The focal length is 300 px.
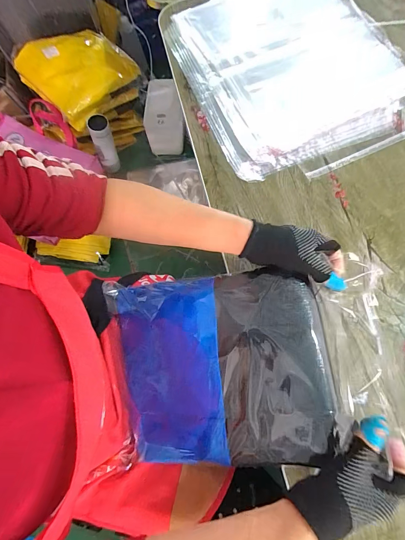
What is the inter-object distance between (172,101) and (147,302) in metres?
0.838

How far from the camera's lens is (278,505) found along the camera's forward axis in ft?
0.963

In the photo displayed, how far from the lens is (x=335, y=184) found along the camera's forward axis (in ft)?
1.663

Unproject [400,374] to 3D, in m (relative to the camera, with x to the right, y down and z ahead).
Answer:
(0.271, 0.142, 0.407)

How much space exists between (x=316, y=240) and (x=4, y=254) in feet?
1.085

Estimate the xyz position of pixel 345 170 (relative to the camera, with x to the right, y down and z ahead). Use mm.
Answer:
(248, -172, 515)

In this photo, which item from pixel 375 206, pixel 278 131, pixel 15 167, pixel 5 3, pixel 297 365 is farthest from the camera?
pixel 5 3

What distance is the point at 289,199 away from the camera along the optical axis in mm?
506

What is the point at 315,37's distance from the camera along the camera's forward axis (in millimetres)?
596

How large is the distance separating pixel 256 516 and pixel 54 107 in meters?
0.999

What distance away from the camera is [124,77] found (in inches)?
34.34

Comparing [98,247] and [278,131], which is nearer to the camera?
[278,131]

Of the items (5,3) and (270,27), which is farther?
(5,3)

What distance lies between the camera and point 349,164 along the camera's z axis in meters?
0.520

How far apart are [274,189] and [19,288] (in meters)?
0.414

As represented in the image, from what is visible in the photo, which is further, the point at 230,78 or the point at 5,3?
the point at 5,3

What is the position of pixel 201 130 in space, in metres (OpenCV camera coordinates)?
(-0.001, -0.262, 0.561)

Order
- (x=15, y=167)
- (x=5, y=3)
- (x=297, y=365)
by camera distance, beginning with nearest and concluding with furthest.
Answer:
(x=15, y=167) < (x=297, y=365) < (x=5, y=3)

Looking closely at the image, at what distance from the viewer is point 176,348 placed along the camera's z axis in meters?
0.400

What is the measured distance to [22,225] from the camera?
0.978ft

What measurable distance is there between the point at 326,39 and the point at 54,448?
0.784 metres

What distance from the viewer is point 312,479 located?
30.5cm

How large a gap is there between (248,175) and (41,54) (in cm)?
72.0
